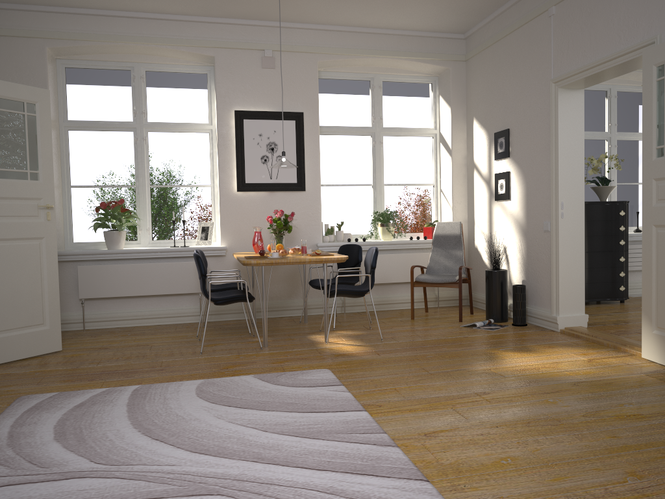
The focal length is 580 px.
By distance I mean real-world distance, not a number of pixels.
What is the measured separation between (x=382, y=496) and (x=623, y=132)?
7258 millimetres

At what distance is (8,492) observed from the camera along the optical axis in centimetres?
224

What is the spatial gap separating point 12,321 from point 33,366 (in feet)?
1.35

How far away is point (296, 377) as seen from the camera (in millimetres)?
3826

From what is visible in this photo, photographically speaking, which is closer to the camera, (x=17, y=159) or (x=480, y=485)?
(x=480, y=485)

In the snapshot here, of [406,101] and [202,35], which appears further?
[406,101]

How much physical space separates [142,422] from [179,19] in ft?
14.6

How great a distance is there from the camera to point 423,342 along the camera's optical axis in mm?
4869

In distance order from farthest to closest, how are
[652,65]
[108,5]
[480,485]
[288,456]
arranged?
[108,5]
[652,65]
[288,456]
[480,485]

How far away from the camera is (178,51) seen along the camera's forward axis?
238 inches

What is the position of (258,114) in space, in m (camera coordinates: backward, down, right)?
(-6.19, -1.46, -1.05)

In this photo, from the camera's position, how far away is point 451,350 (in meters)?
4.56

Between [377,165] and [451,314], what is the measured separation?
2.01 metres

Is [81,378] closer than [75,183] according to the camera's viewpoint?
Yes

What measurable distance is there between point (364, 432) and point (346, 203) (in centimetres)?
440

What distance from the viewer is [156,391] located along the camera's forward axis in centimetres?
357

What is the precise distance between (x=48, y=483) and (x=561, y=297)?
426 centimetres

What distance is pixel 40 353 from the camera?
4.66 m

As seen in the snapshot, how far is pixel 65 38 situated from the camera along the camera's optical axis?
5.69 meters

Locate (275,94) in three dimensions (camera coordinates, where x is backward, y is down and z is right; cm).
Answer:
(-627, -170, -87)

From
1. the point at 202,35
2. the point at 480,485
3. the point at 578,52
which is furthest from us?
the point at 202,35

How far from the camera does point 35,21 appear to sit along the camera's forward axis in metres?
5.64

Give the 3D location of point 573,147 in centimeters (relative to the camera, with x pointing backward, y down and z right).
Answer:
(-516, -92, 196)
